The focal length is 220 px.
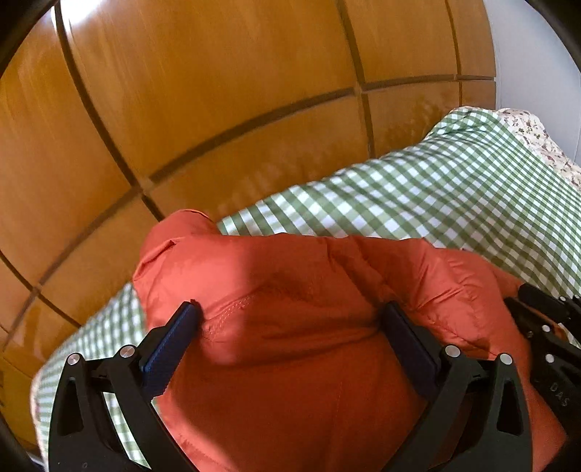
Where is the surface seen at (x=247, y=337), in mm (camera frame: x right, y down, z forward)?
(-19, 41, 94)

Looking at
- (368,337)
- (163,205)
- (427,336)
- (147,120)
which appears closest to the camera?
(427,336)

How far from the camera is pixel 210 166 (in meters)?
0.31

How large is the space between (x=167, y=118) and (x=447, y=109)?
66.4 cm

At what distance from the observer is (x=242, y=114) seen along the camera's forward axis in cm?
26.7

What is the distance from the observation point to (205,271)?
107mm

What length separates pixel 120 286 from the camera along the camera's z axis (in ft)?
1.17

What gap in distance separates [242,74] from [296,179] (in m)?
0.21

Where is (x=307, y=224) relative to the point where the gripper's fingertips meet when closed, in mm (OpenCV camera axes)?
(24, -64, 186)

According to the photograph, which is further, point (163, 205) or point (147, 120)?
point (163, 205)

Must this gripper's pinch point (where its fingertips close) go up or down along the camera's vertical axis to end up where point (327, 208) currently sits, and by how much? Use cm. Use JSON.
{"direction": "up", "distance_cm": 8.7}

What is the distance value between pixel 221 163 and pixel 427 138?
454 millimetres

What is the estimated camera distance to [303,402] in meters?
0.08

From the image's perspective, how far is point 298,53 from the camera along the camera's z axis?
0.748 feet

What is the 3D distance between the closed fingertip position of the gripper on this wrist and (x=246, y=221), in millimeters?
255

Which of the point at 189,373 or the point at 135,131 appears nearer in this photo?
the point at 189,373

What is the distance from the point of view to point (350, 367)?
0.294 feet

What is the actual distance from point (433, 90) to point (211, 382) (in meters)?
0.65

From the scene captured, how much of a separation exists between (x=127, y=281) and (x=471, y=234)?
23.58 inches

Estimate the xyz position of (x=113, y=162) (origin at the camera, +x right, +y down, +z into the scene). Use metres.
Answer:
(-0.244, -0.114, 0.220)

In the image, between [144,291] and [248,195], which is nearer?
[144,291]

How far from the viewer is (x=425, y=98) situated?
0.38 m

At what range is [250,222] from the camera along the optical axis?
359 millimetres

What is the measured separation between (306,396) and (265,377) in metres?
0.02

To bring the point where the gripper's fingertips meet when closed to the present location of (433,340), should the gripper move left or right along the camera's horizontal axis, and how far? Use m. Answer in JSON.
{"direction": "right", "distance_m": 0.058}

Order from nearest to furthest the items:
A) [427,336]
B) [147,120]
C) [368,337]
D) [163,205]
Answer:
[427,336]
[368,337]
[147,120]
[163,205]

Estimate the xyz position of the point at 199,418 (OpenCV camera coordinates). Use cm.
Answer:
(-4.1, 7.7, 7.2)
